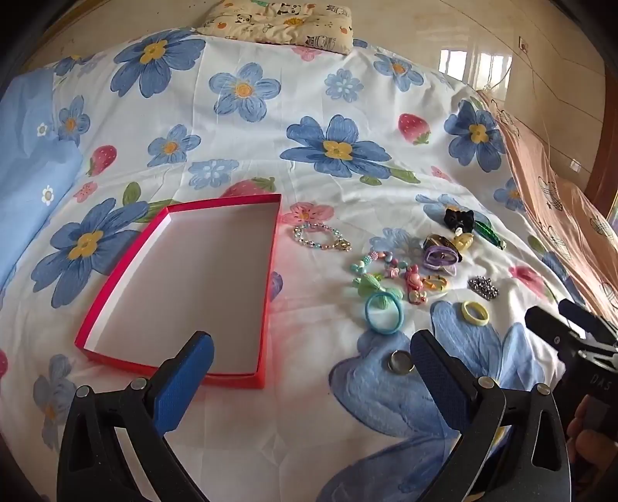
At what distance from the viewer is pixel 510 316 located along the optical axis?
21.2 cm

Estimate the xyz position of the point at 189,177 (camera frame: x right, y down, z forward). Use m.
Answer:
(-0.264, -0.187, 0.438)

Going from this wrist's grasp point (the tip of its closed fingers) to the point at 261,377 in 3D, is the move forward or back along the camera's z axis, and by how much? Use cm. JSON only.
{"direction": "forward", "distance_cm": 2.4}

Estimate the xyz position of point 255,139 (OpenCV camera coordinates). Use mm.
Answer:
(-144, -314, 526)

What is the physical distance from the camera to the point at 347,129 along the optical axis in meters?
0.579

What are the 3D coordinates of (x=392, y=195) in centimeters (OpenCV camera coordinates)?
(15.5, -13.4, 43.3)

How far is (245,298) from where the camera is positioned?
0.776 feet

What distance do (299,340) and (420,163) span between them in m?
0.626

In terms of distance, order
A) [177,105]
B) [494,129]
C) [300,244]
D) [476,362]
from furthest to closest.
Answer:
1. [494,129]
2. [177,105]
3. [300,244]
4. [476,362]

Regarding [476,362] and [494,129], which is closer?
[476,362]

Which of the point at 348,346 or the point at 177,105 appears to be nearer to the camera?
the point at 348,346

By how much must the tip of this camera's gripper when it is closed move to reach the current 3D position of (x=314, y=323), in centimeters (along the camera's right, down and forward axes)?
(0.2, 1.9, 8.3)

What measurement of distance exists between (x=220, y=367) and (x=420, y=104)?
82.3cm

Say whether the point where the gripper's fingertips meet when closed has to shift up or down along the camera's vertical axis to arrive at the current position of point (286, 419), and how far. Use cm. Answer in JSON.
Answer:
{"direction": "down", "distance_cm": 7.1}

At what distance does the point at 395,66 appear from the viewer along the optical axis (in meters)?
0.512

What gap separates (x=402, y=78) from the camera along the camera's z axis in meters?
0.529

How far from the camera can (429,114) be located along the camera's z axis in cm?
58.1

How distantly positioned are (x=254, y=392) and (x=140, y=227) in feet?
1.114

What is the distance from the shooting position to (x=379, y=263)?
292 mm

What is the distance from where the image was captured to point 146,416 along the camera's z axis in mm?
46

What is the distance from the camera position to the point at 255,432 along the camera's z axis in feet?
0.419

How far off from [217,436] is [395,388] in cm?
13.7

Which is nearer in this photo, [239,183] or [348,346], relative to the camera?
[348,346]

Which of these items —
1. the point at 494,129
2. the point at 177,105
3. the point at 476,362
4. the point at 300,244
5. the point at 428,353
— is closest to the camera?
the point at 428,353

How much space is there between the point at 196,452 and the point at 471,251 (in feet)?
1.416

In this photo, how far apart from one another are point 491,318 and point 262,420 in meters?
0.267

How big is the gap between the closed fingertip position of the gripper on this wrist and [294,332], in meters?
0.080
